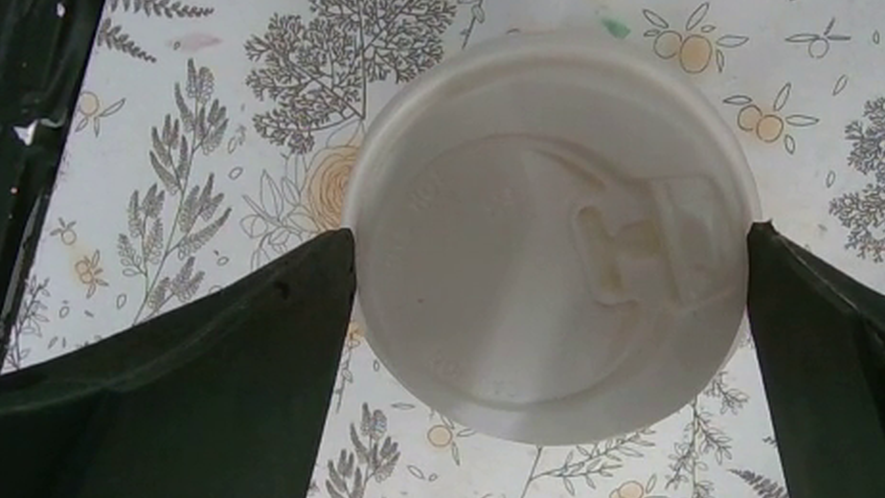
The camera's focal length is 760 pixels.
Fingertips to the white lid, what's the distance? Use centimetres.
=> 0.8 centimeters
